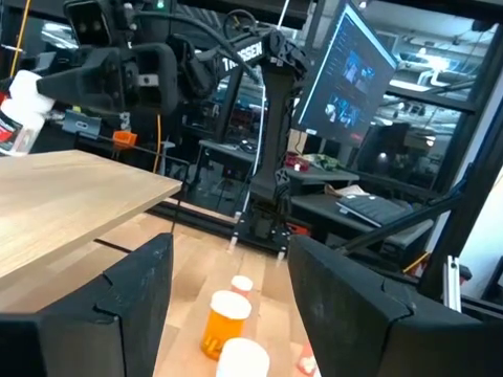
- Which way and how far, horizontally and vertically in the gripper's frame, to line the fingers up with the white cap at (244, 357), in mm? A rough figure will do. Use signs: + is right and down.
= 24, 166
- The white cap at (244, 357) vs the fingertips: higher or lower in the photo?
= lower
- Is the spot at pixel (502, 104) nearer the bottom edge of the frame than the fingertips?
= no
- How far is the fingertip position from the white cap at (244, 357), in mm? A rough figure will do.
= 204
